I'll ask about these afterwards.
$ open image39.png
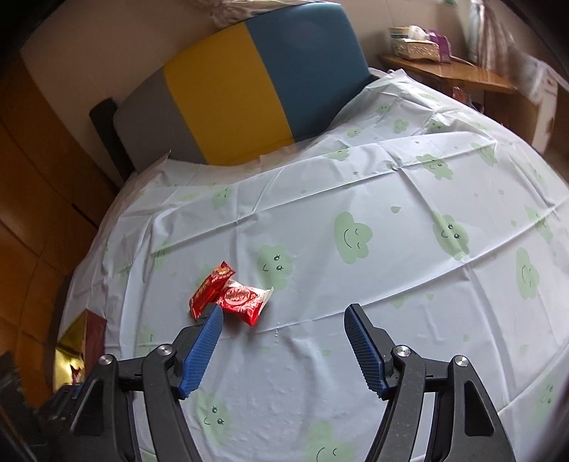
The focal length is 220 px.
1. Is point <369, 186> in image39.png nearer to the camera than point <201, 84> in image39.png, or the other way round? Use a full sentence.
Of the two, point <201, 84> in image39.png and point <369, 186> in image39.png, the one nearest the camera is point <369, 186> in image39.png.
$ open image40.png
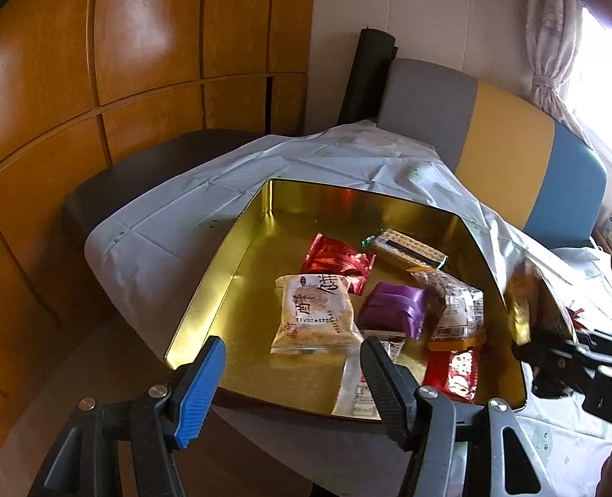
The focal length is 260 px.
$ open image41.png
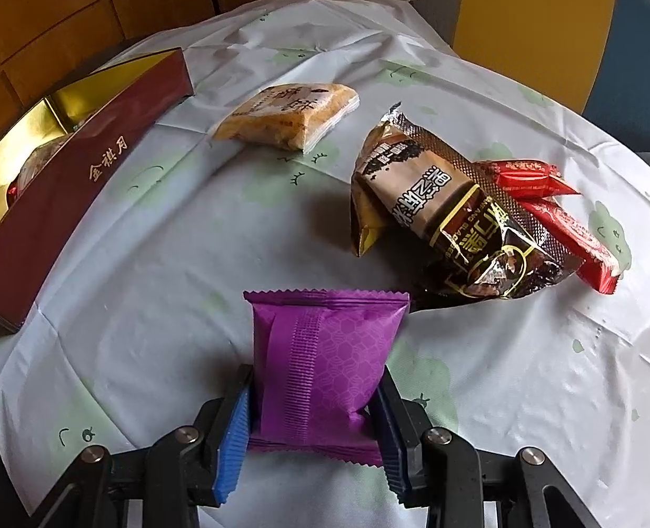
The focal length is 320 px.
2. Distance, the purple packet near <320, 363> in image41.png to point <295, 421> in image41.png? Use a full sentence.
The distance of the purple packet near <320, 363> in image41.png from point <295, 421> in image41.png is about 20 mm.
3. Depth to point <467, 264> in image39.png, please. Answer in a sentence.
The distance between the camera and point <467, 264> in image39.png comes out to 173 mm.
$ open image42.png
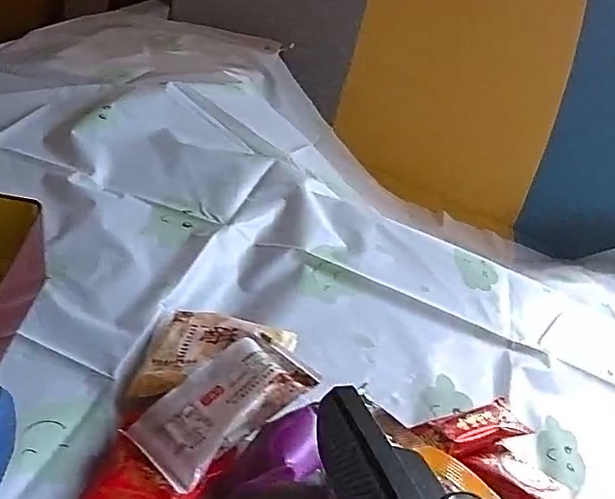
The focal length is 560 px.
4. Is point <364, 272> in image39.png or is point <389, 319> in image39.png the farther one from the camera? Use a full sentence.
Of point <364, 272> in image39.png and point <389, 319> in image39.png, the one with the larger depth is point <364, 272> in image39.png.
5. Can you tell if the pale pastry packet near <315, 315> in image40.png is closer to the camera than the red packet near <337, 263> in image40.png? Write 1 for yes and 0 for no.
1
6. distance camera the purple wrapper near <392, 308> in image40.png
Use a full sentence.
The distance from the camera to the purple wrapper near <392, 308> in image40.png is 211 mm.
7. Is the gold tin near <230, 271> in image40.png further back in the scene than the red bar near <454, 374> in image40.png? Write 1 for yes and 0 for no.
1
